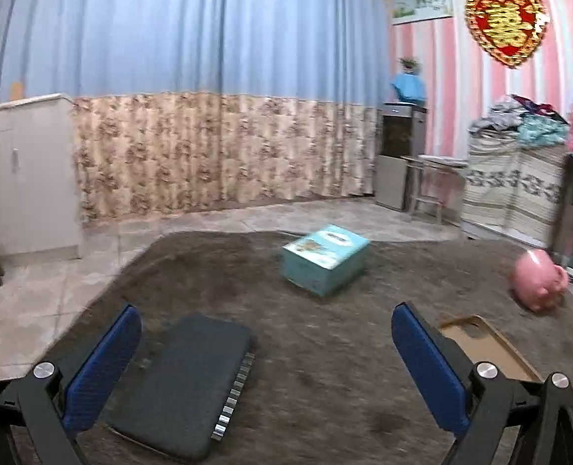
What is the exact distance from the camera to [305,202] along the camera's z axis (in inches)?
116.10

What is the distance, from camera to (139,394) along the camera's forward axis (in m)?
0.195

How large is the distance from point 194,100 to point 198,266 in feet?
6.870

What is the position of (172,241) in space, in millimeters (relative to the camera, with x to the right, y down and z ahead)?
(-185, 16, 475)

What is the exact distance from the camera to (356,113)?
284.4 cm

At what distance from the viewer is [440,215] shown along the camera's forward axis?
2.467 meters

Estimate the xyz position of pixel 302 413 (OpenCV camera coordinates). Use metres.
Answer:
(0.014, 0.141, 0.209)

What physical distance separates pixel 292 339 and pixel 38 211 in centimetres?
176.5

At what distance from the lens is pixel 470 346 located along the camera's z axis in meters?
0.273

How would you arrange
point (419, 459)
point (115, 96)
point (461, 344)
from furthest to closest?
point (115, 96), point (461, 344), point (419, 459)

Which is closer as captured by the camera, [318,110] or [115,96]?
[115,96]

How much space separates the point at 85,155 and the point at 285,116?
1699 millimetres

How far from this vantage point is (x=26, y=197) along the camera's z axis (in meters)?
1.252

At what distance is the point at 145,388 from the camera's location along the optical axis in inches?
7.94

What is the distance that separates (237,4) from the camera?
200.0 cm

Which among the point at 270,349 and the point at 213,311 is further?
the point at 213,311

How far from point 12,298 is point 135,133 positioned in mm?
1481

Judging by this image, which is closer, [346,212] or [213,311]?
[213,311]

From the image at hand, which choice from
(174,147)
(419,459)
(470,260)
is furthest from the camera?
(174,147)

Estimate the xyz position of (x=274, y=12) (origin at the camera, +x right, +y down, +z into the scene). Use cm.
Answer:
(-7.1, -189.8, 215.9)

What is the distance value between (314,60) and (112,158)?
1.940m

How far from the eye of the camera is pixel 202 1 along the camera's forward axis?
1850mm

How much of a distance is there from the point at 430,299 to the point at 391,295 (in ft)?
0.183
